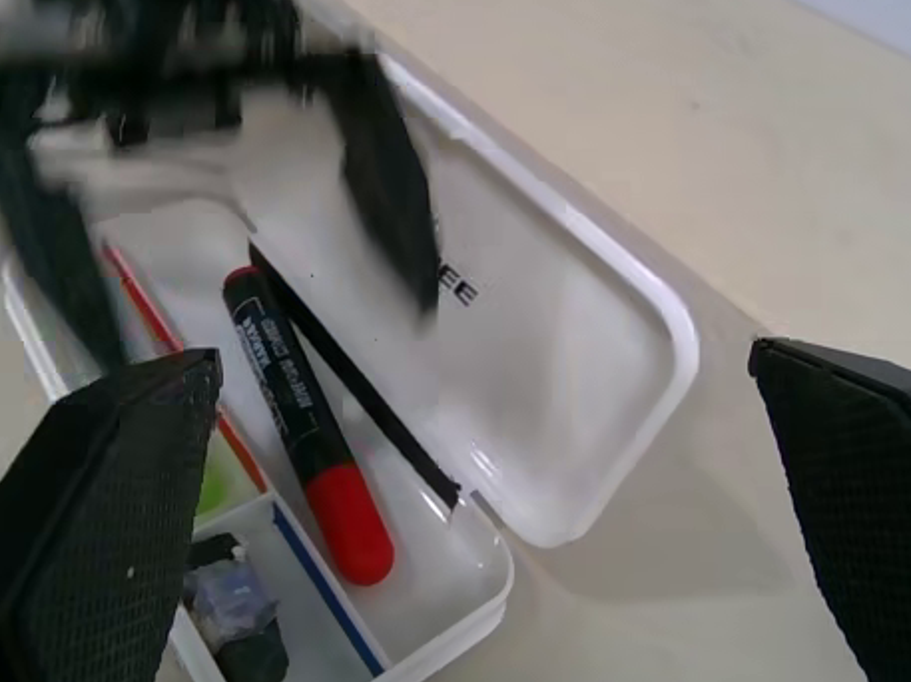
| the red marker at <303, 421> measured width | 1.7 cm. |
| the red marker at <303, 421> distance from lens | 24.9 cm. |
